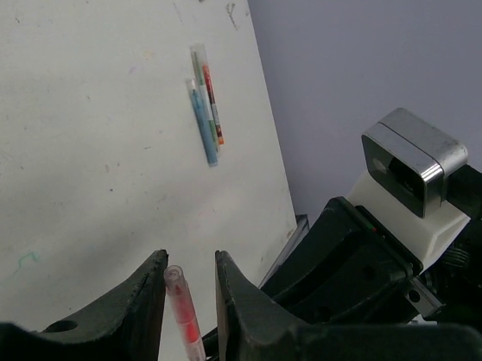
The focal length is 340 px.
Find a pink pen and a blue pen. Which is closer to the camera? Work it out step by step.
Pink pen: pixel (175, 282), depth ≈ 14.0 cm
Blue pen: pixel (199, 107), depth ≈ 44.3 cm
Depths: 14.0 < 44.3
Closer: pink pen
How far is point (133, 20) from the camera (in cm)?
36.1
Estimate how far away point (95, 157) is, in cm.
30.3
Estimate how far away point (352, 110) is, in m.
0.661
